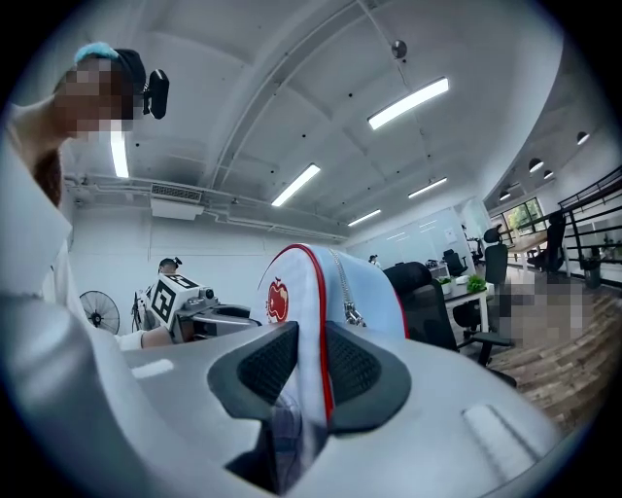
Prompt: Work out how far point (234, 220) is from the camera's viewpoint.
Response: Approximately 292.7cm.

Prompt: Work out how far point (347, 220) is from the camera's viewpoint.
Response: Approximately 597.7cm.

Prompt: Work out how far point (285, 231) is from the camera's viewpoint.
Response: Approximately 412.7cm.

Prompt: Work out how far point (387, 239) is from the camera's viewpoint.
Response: Approximately 515.3cm.

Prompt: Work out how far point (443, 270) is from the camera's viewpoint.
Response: Approximately 338.3cm.

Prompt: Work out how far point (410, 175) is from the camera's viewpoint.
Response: Approximately 386.2cm.

